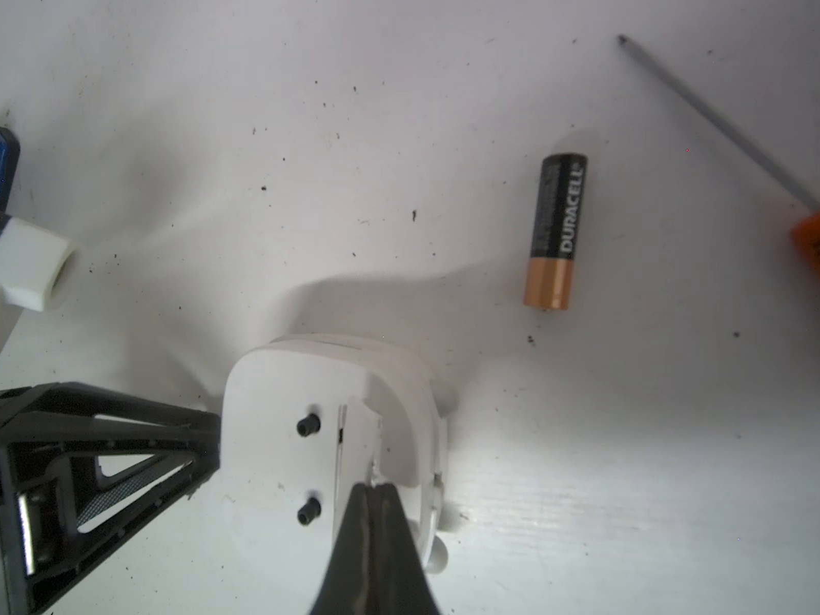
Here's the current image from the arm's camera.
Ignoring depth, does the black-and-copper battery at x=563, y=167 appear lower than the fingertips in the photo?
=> no
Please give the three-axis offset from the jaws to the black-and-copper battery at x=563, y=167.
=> 6.3 centimetres right; 7.5 centimetres up; 5.7 centimetres forward
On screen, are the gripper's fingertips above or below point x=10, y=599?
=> above
